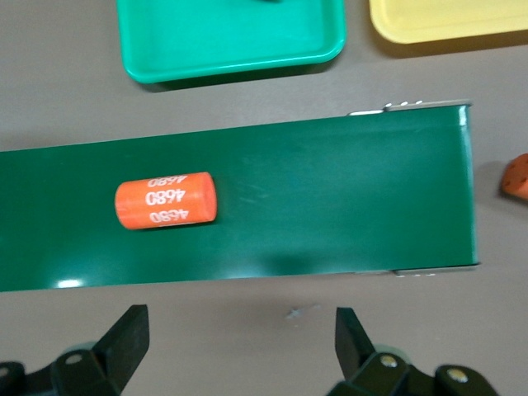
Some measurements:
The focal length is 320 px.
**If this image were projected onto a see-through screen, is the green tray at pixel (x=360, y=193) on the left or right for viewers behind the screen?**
left

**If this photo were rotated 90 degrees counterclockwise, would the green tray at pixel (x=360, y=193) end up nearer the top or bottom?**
top

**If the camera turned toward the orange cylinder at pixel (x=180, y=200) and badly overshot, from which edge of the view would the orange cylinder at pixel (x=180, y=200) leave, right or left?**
right

